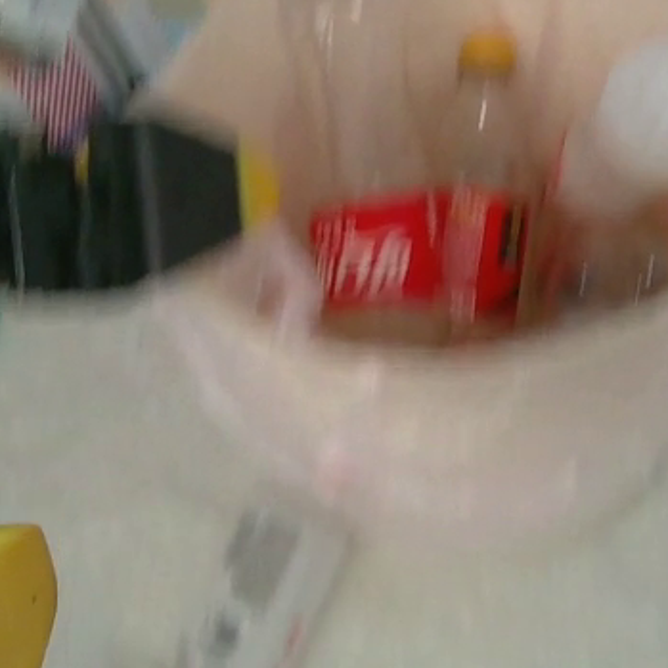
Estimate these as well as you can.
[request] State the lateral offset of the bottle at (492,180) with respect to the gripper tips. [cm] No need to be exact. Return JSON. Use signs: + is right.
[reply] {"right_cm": 7}
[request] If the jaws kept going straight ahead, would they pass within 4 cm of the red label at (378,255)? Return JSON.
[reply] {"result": false}
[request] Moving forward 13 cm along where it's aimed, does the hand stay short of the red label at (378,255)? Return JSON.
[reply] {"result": true}
